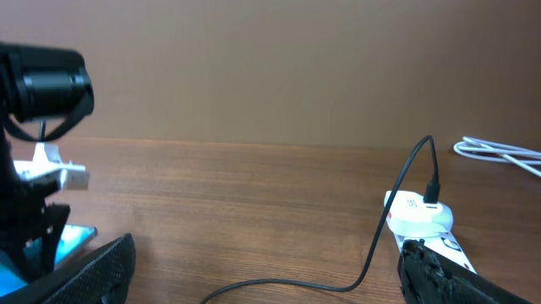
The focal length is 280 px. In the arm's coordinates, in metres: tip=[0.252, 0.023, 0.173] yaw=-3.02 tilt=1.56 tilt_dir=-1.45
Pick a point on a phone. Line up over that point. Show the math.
Phone: at (78, 235)
Going straight down, the gripper lands: below the picture
Offset right in the picture: about -0.240 m
Offset up in the picture: about 0.187 m
Picture right, in the arm's axes = (cos(yaw), sin(yaw)) = (cos(-3.02), sin(-3.02)) = (-0.993, -0.121)
Picture up, in the arm's axes = (-sin(yaw), cos(yaw)) = (0.121, -0.993)
Move = offset right * picture right + offset up * picture up = -0.240 * (-0.993, -0.121) + 0.187 * (0.121, -0.993) = (0.261, -0.157) m
Target = tip + move = (0.252, 0.023) + (0.261, -0.157) = (0.513, -0.134) m
Length of the move = sqrt(0.261^2 + (-0.157)^2) = 0.305 m
Lined up before moving (within 0.02 m)? 0.305 >= 0.02, so no
